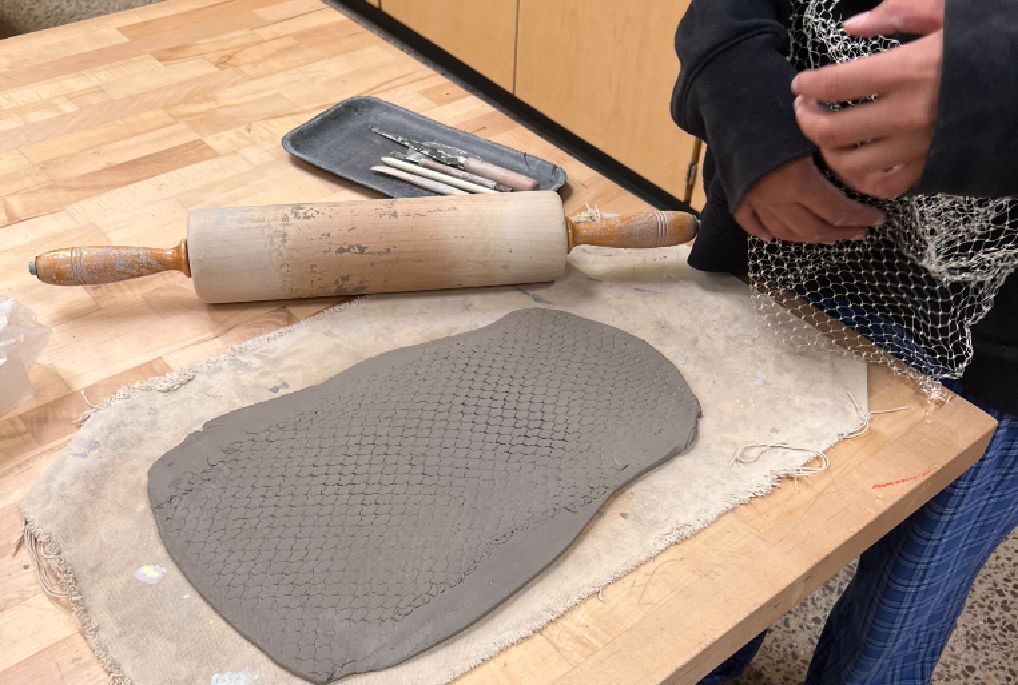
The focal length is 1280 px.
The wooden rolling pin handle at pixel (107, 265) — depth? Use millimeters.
I'd say 1136 millimeters.
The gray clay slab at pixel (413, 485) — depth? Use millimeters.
I'd say 995 millimeters.
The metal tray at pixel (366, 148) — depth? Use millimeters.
I'd say 1344 millimeters.
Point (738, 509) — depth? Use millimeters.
I'd say 1004 millimeters.
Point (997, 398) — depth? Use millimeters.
I'd say 1128 millimeters.
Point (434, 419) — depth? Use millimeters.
I'd say 1043 millimeters.
